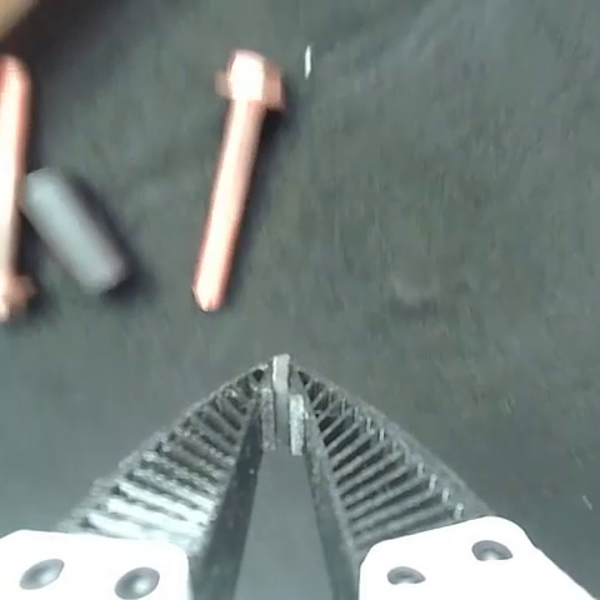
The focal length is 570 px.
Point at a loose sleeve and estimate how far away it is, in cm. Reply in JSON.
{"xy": [74, 230], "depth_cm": 17.3}
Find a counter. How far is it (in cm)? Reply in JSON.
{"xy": [510, 250], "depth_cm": 17.9}
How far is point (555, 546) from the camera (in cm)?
20.3
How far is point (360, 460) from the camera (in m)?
0.101
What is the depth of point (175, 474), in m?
0.097
